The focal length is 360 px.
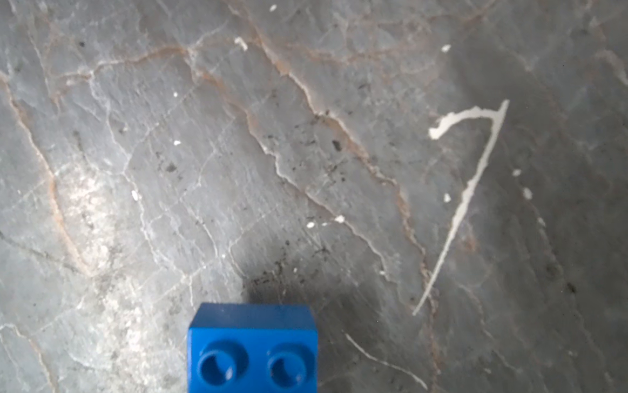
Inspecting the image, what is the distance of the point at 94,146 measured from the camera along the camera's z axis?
114 mm

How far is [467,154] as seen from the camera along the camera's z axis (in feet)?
0.414

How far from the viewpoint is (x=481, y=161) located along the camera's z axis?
0.127 m

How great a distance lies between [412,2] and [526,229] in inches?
3.01

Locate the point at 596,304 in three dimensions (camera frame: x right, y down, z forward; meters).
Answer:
(0.090, 0.033, 0.132)

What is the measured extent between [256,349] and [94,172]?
7.9cm

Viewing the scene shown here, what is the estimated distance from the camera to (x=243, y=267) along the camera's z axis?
4.72 inches

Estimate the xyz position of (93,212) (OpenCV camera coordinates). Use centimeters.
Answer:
(-7.6, 0.5, 11.4)

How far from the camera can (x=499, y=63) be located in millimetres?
126

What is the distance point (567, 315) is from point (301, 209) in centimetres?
9.3

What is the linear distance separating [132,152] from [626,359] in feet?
0.574

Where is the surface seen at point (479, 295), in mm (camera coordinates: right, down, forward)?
(53, 31, 128)

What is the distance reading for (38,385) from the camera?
11.4cm

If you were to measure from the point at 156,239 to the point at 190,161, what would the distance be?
0.027m

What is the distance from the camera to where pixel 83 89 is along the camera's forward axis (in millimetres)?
113

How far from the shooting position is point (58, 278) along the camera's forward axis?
114 millimetres

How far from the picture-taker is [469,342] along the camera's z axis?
0.421 feet

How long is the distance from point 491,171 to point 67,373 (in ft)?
0.520
